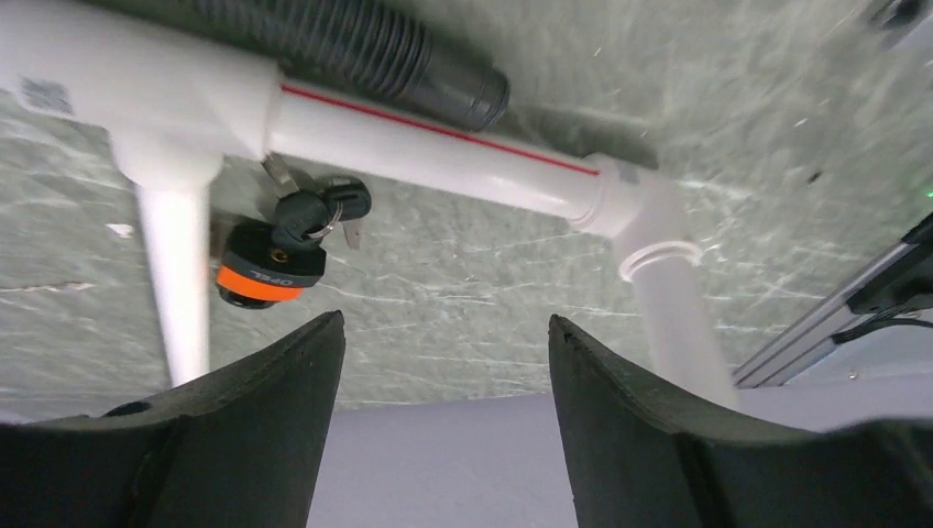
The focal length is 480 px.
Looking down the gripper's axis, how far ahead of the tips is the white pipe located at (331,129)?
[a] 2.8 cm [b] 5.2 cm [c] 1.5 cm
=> [b]
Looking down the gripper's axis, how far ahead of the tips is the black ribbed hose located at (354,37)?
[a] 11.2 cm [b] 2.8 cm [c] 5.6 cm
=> [c]
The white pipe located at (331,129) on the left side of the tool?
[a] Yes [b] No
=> [a]
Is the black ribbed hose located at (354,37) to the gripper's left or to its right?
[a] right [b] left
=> [b]
